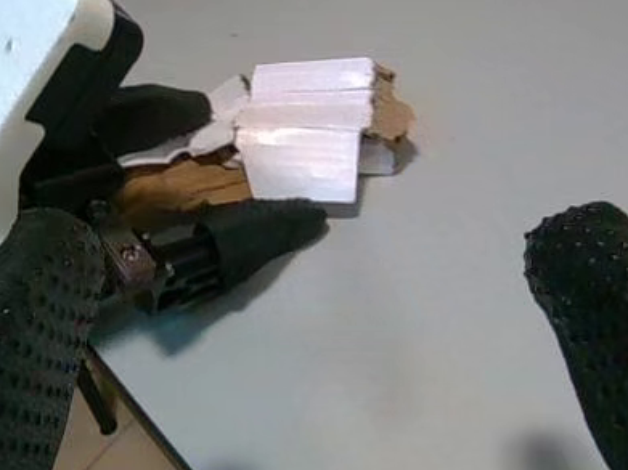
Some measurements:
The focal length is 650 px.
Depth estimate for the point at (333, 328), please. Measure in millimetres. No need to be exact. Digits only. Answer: 207
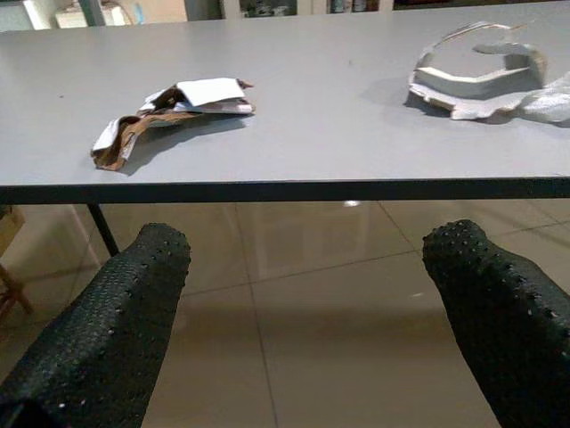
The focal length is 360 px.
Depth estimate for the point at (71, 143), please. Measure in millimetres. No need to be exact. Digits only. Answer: 283
